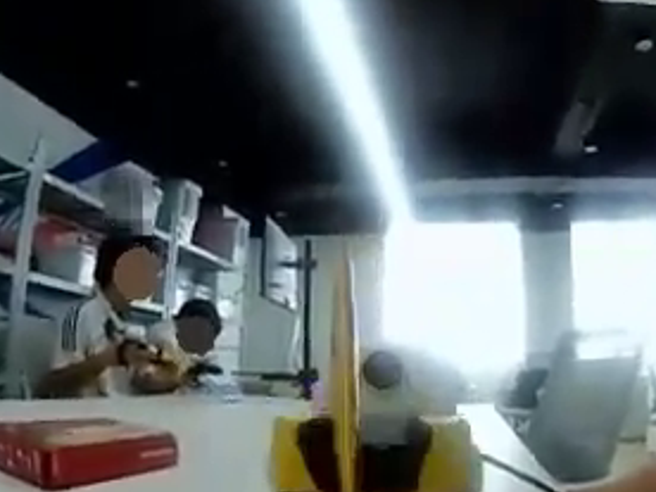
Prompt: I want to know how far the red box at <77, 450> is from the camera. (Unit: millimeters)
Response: 491

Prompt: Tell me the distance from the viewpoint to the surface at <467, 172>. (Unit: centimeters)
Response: 461.1

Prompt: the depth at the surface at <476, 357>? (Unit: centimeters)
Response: 449.1

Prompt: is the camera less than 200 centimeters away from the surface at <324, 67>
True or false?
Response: false

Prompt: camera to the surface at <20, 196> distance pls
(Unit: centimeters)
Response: 290.0

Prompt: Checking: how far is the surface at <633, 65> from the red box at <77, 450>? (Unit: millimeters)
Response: 3432

